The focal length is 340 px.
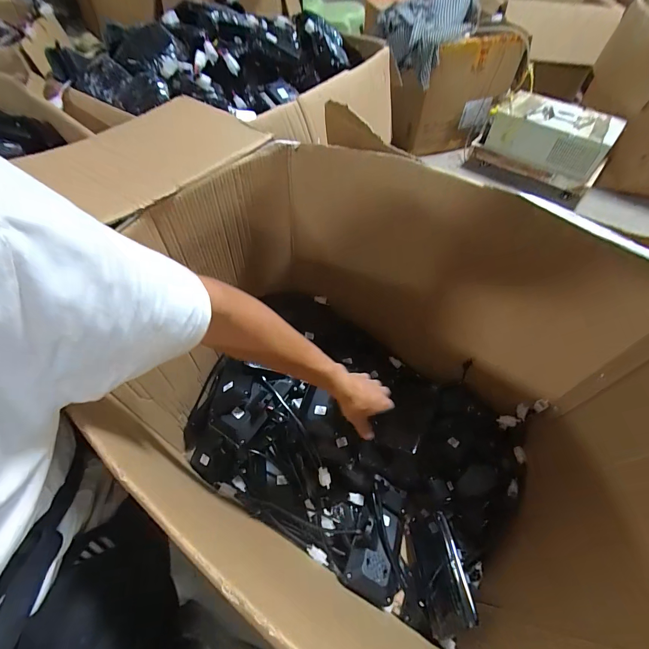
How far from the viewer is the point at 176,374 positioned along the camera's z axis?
23.55 inches

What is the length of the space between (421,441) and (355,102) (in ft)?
2.538

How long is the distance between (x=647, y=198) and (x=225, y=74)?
5.222ft

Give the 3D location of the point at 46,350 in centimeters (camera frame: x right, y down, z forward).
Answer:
(-16.6, 1.6, 20.4)

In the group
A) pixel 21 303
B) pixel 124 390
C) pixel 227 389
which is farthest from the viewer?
pixel 227 389

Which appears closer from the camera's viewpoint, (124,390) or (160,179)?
(124,390)

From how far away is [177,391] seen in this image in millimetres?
626

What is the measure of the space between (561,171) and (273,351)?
1.403m

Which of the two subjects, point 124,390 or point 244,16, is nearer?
point 124,390

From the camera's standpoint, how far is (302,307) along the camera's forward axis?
2.820 feet

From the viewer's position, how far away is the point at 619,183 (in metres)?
1.335

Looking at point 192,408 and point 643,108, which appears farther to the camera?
point 643,108

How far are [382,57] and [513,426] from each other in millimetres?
855

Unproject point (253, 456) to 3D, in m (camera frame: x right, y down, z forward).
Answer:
(-0.141, 0.261, 0.674)

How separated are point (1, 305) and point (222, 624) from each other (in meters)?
0.664

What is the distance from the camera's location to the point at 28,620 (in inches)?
11.68

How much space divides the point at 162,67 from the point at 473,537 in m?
1.045

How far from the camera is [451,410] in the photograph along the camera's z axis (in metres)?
0.683

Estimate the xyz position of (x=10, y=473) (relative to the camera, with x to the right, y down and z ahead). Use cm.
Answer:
(-20.8, 9.8, 22.6)

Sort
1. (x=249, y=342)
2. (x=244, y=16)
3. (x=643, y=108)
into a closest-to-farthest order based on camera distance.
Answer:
(x=249, y=342) < (x=244, y=16) < (x=643, y=108)

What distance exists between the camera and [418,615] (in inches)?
22.47

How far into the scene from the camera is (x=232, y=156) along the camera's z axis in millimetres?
499

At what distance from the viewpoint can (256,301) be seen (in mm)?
423
